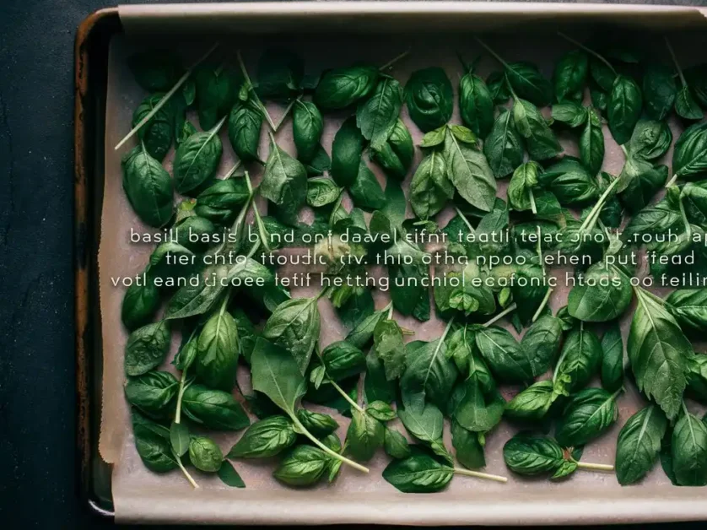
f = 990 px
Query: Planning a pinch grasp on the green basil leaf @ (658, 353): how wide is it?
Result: 4.0 centimeters
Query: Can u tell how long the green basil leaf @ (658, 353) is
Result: 8.1 centimeters
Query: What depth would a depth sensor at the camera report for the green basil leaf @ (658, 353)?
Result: 62.1 centimeters
